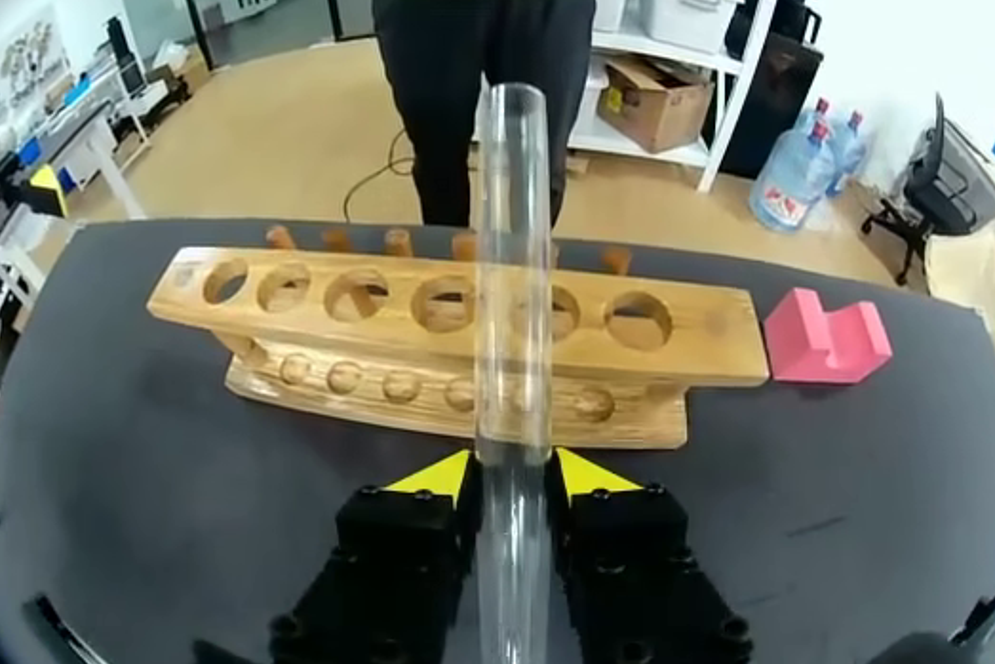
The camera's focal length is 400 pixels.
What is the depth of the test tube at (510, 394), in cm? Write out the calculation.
True span ≈ 1.9 cm
Opposite edges: (476, 394), (550, 394)
Span in pixels = 550 - 476 = 74 px
Distance = focal length × true span / span in pixels = 400 × 1.9 / 74 = 10.3 cm
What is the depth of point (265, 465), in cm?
16.2
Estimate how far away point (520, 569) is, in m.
0.09
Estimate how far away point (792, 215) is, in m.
1.30
